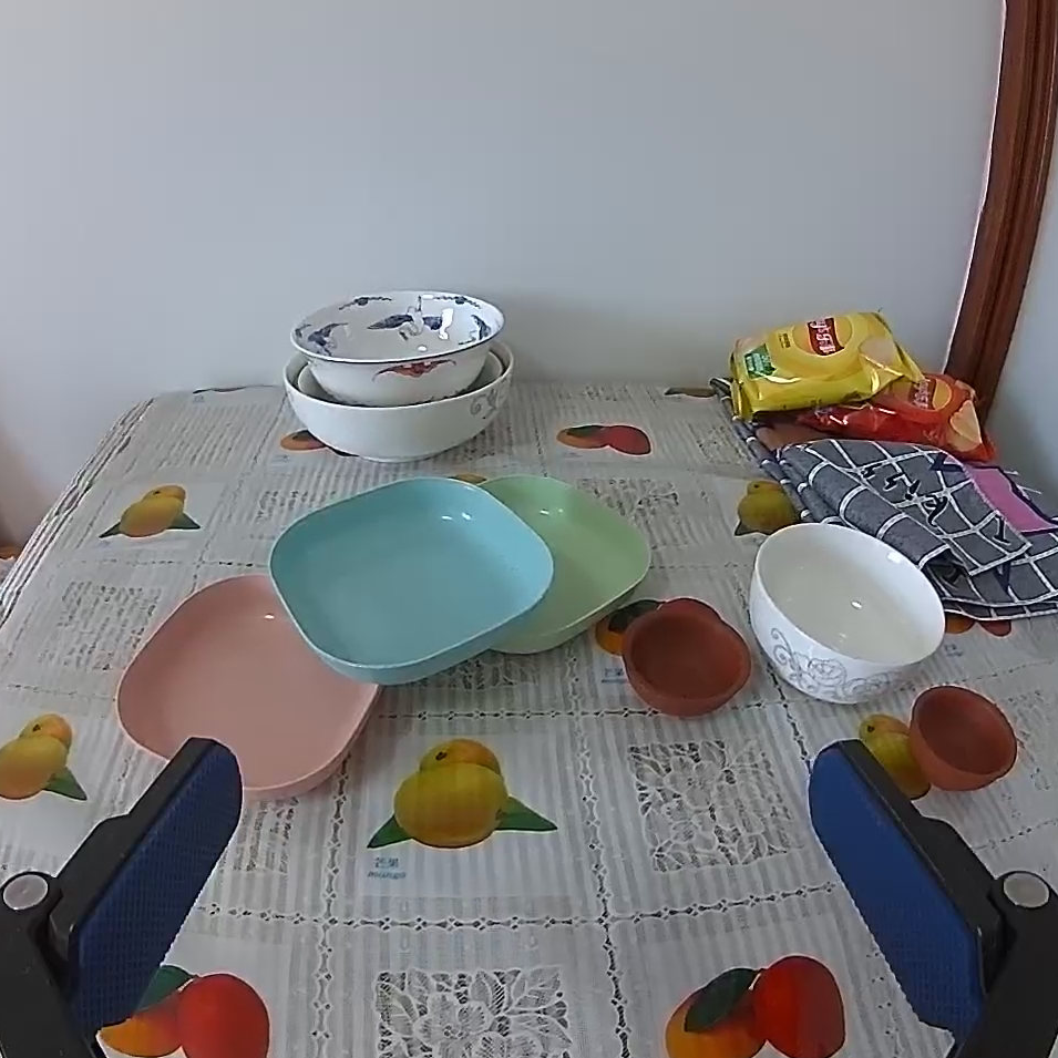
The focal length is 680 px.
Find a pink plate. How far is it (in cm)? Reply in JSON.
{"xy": [240, 681], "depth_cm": 35.7}
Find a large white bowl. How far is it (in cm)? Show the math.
Position in the image: (398, 424)
Opposite edges: (297, 418), (505, 396)
Span in the image = √((505 − 297)² + (418 − 396)²) = 209 px
Real span ≈ 16.7 cm
Distance from the camera = focal length × real span ÷ span in the image = 680 × 16.7 ÷ 209 = 54.3 cm
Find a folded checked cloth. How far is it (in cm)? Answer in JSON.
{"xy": [944, 513], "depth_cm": 48.5}
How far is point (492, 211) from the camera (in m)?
0.598
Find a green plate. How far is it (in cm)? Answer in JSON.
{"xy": [581, 557], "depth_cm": 46.2}
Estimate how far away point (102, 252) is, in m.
0.556
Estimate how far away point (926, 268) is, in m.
0.659
